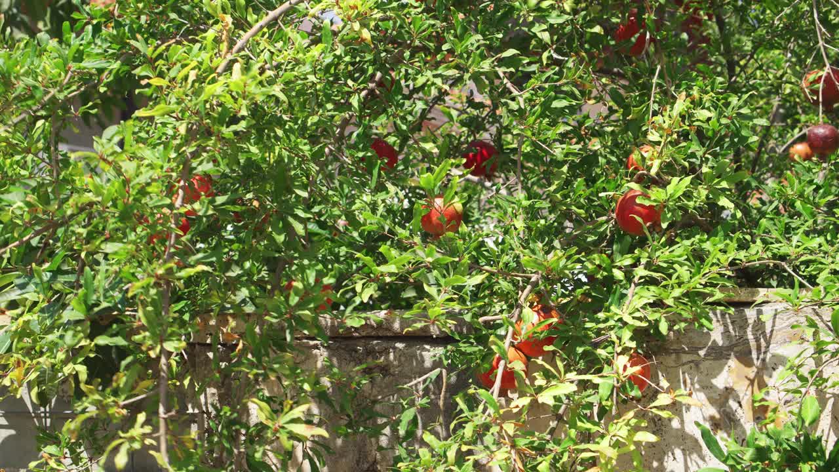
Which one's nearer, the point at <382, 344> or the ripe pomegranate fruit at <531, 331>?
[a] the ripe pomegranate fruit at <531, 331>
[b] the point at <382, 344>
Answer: [a] the ripe pomegranate fruit at <531, 331>
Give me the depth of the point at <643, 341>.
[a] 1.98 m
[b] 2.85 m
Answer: [a] 1.98 m
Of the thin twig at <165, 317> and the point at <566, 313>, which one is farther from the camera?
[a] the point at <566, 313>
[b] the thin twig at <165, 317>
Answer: [a] the point at <566, 313>
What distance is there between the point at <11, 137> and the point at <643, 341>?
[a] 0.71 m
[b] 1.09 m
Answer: [b] 1.09 m
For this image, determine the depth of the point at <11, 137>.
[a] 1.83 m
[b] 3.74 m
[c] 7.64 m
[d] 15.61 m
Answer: [a] 1.83 m
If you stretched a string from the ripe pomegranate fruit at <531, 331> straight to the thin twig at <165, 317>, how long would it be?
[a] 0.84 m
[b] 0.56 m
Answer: [b] 0.56 m
